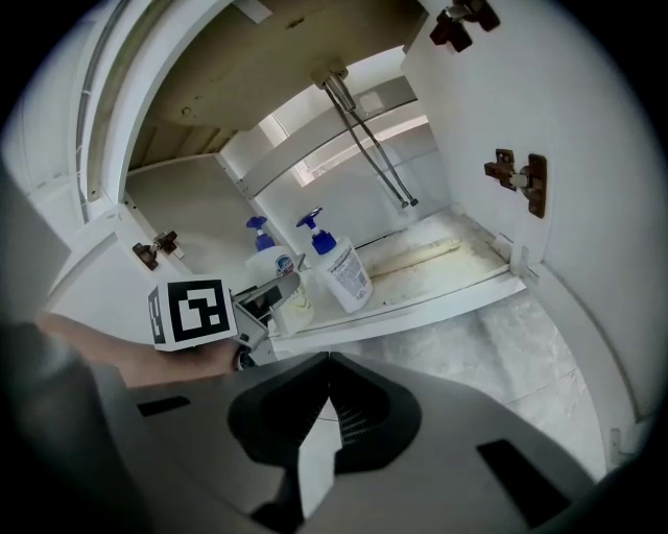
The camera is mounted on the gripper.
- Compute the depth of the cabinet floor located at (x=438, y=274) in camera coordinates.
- 224 mm.
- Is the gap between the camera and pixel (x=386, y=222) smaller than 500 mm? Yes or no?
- No.
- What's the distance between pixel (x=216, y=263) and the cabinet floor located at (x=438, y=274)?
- 483 mm.
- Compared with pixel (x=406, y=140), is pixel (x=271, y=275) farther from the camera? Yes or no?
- No.
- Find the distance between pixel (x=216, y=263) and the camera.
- 351 mm.
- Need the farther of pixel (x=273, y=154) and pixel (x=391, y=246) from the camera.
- Pixel (x=273, y=154).
